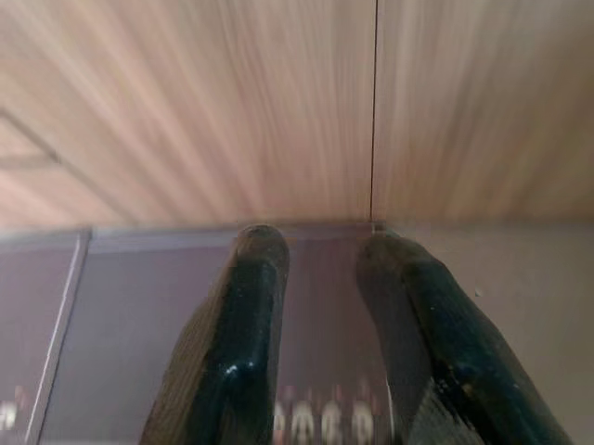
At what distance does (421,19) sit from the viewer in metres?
0.393

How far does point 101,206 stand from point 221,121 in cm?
43.7

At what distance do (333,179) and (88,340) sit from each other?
660 mm

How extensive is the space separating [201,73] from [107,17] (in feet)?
0.376

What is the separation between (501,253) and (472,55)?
52.1 cm

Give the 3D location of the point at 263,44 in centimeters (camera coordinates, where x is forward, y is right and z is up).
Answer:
(43.1, -4.2, 20.3)

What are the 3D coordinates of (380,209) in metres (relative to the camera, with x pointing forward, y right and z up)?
(0.791, 0.169, 0.025)

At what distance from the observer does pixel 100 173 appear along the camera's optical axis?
705mm

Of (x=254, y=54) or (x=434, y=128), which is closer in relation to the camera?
(x=254, y=54)

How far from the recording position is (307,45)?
1.411 feet

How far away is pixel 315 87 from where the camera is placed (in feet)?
1.593

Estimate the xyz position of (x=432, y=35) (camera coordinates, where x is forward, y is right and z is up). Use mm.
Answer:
(411, 145, 203)

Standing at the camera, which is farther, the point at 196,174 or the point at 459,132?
the point at 196,174

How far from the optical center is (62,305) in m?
0.900

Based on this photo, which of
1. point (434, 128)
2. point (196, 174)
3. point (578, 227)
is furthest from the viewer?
point (578, 227)

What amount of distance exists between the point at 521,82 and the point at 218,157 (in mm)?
449

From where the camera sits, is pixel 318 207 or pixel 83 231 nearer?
pixel 318 207

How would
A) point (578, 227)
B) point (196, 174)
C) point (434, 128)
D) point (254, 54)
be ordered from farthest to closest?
point (578, 227)
point (196, 174)
point (434, 128)
point (254, 54)

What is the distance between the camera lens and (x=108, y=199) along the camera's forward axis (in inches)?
31.40

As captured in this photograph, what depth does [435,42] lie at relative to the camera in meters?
0.418

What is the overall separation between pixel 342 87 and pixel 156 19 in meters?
0.228

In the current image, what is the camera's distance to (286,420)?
69.7 centimetres

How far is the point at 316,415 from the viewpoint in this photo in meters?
0.692
